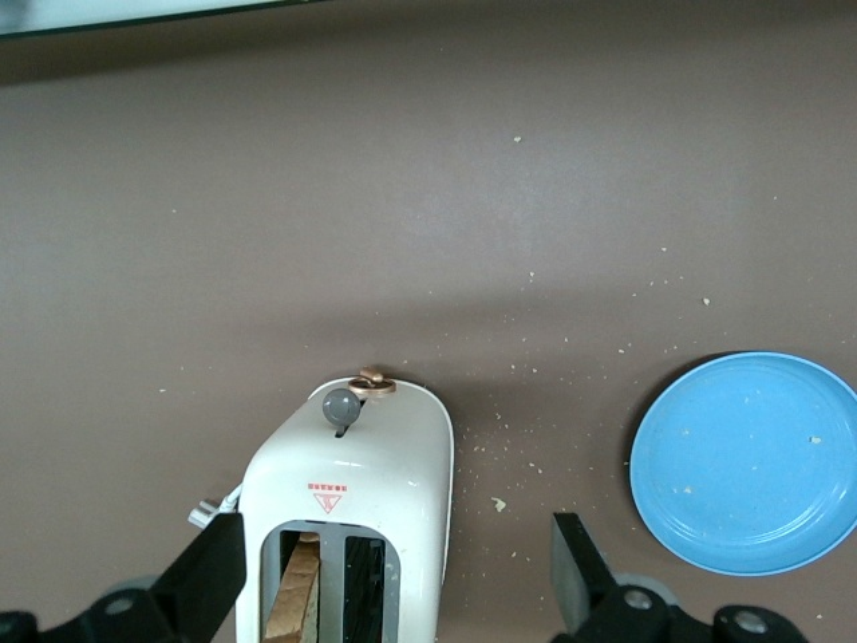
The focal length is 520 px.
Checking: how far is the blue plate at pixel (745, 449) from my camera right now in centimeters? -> approximately 44.7 cm
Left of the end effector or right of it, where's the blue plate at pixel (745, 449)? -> right
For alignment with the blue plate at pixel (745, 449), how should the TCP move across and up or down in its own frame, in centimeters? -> right by 28.1 cm, down by 6.9 cm
